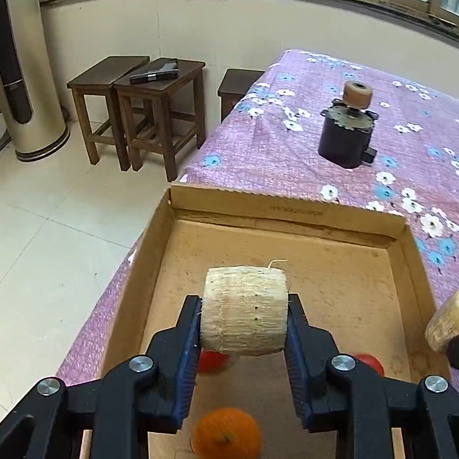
Question: In the picture, would the cardboard tray @ (286, 210) be moved right or left to get to the tall air conditioner?
A: right
B: left
Answer: B

Question: right or left: where does the pale sugarcane chunk have to go to get to the tall air conditioner?
A: left
B: right
Answer: A

Question: As seen in the frame, should the tall air conditioner be carried up or down to reach the cardboard tray @ (286, 210)?
A: down
B: up
Answer: A

